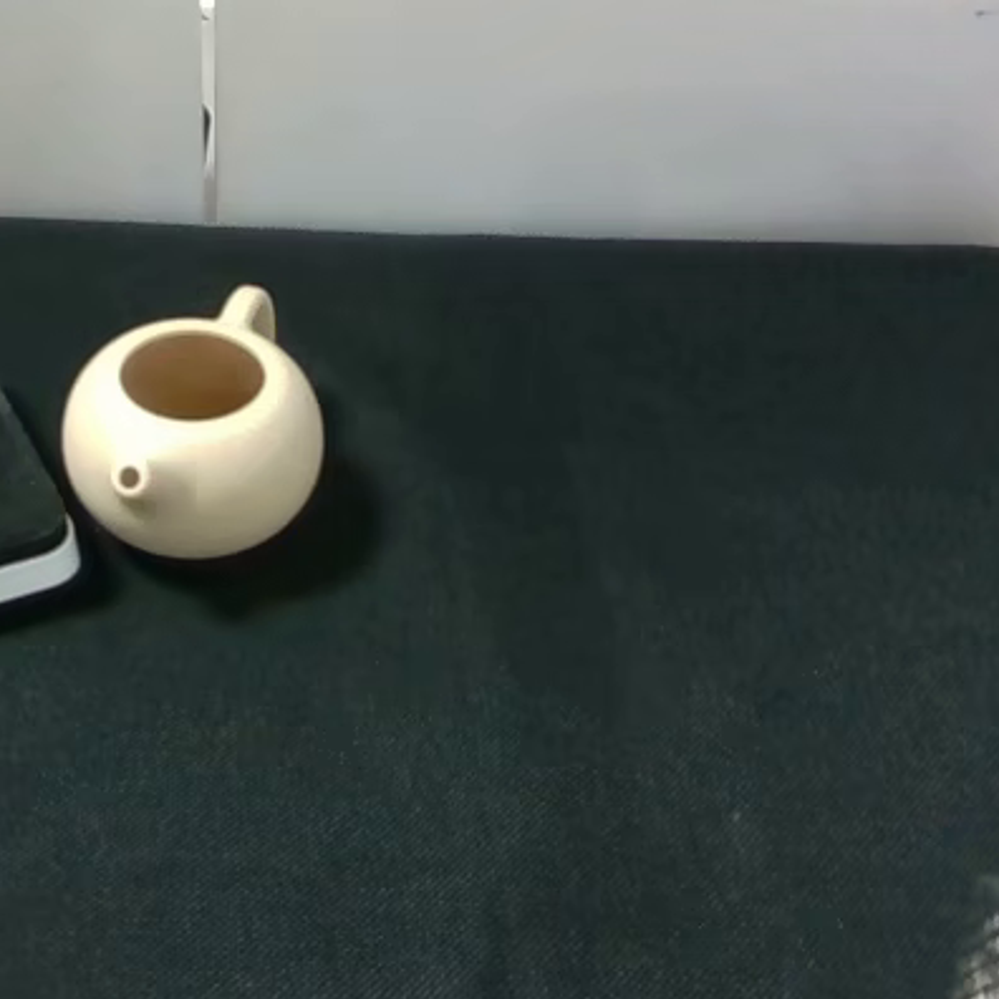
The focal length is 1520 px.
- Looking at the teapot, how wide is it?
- Edge to edge, the teapot spans 84 millimeters.
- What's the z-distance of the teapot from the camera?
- Measured from the camera, the teapot is 476 millimeters away.
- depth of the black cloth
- The image puts the black cloth at a depth of 443 millimeters.
